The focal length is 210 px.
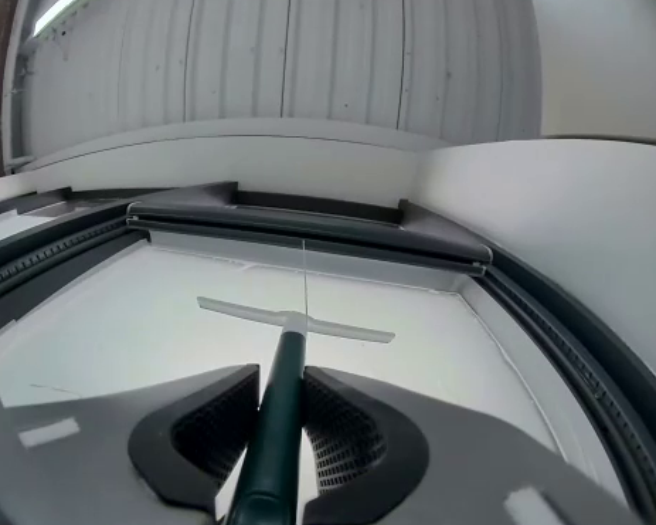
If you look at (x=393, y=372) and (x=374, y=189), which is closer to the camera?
(x=393, y=372)

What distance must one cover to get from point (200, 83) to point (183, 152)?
1.889ft

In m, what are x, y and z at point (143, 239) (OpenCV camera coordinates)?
(-0.437, -0.061, 0.398)

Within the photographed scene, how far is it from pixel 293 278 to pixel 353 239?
0.131m

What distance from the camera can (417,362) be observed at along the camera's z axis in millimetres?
256

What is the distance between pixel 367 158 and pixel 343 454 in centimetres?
110.9

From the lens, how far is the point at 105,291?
240mm

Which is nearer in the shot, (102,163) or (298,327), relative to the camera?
(298,327)

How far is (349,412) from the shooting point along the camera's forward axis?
6.9 centimetres

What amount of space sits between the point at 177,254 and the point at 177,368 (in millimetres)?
315

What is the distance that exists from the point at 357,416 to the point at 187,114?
1.750 meters

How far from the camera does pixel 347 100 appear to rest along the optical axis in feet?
3.667

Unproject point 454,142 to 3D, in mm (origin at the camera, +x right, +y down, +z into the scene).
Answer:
(810, -738, 1196)

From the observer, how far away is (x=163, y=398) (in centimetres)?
5.0

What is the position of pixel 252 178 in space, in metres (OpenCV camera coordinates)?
(-0.377, -0.443, 1.024)

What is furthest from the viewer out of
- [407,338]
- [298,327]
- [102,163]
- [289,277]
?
[102,163]

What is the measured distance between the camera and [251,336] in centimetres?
24.6

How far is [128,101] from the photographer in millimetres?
982

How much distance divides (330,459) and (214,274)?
363 mm

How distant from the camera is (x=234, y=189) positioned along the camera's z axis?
0.999 m

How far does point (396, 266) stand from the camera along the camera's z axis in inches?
16.03

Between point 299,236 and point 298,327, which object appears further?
point 299,236

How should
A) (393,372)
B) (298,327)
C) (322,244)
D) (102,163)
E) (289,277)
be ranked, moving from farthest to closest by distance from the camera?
(102,163), (289,277), (322,244), (393,372), (298,327)
